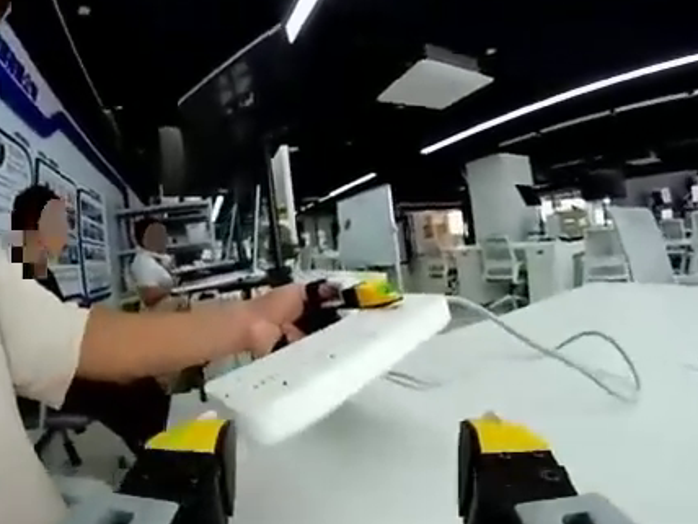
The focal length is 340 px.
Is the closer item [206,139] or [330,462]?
[330,462]

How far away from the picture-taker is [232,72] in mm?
923

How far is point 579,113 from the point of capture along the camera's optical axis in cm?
403.1

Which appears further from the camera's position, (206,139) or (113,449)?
(113,449)

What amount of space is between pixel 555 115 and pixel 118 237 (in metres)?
6.828

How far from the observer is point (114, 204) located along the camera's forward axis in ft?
13.166

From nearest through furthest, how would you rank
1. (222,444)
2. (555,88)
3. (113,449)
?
(222,444) → (113,449) → (555,88)

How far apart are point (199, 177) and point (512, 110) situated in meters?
4.323

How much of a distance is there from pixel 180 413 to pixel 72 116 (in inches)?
134.42

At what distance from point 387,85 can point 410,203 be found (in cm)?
264.4

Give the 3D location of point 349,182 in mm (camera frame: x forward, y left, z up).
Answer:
(5457, -14, 1293)

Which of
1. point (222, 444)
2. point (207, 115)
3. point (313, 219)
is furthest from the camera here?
point (313, 219)

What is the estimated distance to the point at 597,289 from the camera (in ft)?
2.606

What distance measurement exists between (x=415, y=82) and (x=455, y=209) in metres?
3.106

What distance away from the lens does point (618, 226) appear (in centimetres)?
98.3

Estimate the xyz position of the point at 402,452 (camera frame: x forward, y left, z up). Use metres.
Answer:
(0.275, -0.048, -0.173)

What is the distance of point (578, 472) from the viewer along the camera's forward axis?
186 mm

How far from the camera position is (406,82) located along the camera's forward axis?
9.980 ft

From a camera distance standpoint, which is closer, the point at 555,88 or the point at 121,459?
the point at 121,459

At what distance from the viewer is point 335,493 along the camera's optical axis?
0.226 meters

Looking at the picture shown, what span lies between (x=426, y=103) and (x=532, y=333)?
3.663m

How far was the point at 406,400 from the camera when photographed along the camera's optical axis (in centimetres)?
38.4

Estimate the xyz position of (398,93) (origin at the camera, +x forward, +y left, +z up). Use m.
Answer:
(3.298, -0.526, 1.776)
